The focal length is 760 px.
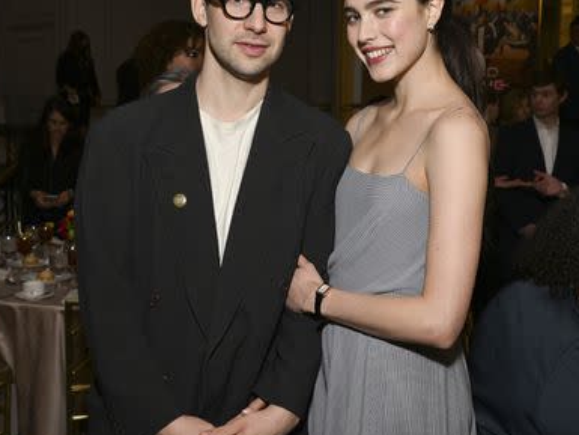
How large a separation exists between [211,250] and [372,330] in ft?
1.10

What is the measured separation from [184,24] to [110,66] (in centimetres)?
778

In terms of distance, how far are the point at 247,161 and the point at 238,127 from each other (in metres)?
0.09

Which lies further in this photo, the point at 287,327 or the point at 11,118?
the point at 11,118

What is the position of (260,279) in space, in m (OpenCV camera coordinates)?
(-0.05, 0.11, 1.39)

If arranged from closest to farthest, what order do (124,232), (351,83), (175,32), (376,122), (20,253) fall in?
1. (124,232)
2. (376,122)
3. (175,32)
4. (20,253)
5. (351,83)

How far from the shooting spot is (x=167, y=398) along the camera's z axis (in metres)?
1.38

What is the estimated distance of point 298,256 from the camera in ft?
4.74

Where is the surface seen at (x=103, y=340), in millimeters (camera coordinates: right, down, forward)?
(-333, 221, 1378)

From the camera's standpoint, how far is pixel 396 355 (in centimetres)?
149

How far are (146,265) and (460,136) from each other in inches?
24.5

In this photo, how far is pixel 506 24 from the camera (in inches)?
256

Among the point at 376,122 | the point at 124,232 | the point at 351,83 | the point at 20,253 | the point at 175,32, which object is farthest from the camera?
the point at 351,83

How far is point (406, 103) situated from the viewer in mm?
1584

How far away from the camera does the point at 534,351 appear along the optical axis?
146 centimetres

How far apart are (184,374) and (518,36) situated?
18.9 ft

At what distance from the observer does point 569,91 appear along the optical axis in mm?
6286

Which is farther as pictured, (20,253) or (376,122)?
(20,253)

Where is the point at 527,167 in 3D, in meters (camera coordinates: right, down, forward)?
(1.30, -0.27, 4.13)

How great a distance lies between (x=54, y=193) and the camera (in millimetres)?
5096

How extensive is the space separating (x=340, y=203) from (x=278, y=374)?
368 millimetres

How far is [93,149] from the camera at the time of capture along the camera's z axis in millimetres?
1373
